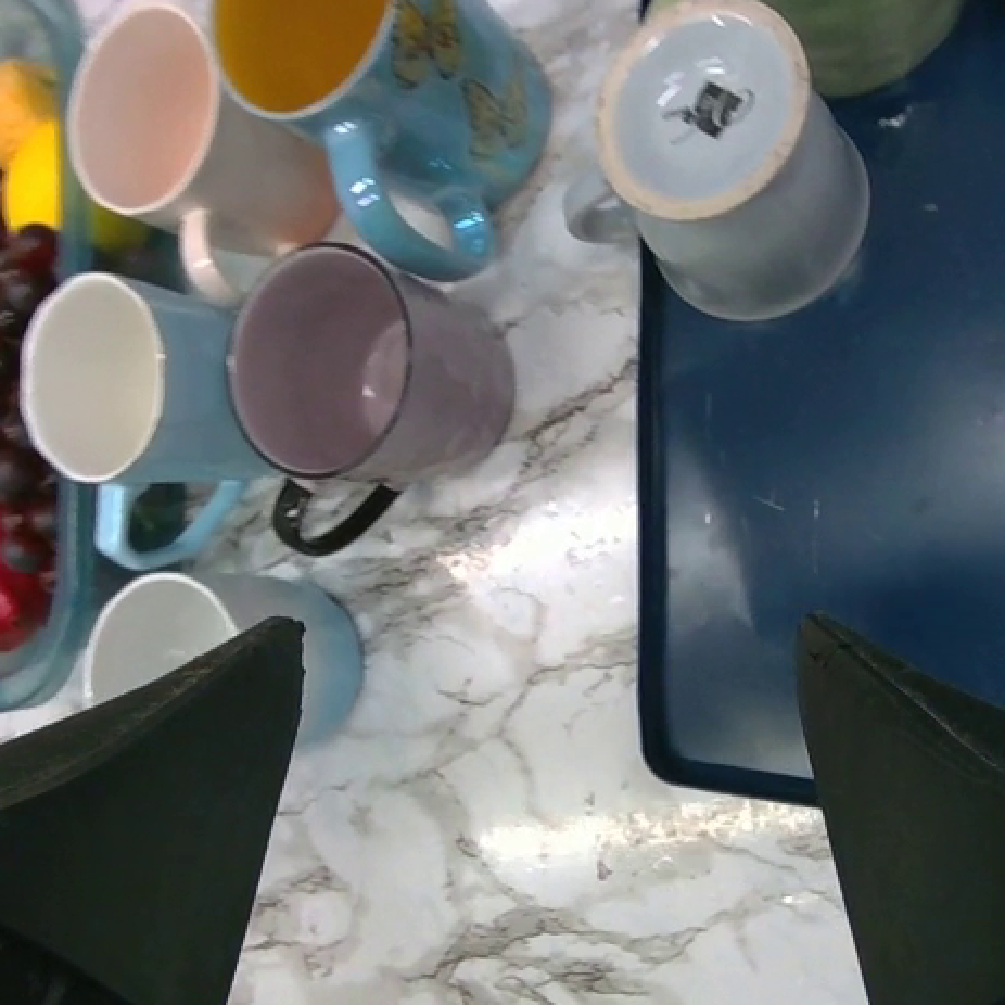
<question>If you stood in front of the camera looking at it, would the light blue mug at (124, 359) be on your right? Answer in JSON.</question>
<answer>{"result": "yes"}</answer>
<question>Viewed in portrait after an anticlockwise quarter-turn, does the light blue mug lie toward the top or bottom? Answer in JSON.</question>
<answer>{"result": "bottom"}</answer>
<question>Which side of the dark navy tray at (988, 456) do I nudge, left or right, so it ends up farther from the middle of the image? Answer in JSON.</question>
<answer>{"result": "left"}</answer>
